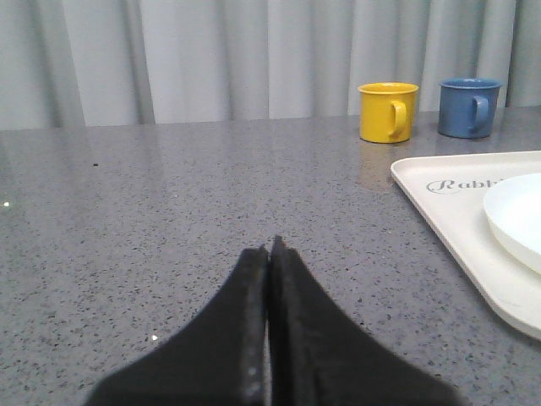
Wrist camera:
Estimate, in the real 3D scene, the distance from the point at (290, 24) to the point at (414, 64). -> 21.8 cm
Which one is farther, camera-wise: the point at (138, 117) or the point at (68, 375)? -> the point at (138, 117)
Depth reading at the point at (290, 24)? -> 67.0 cm
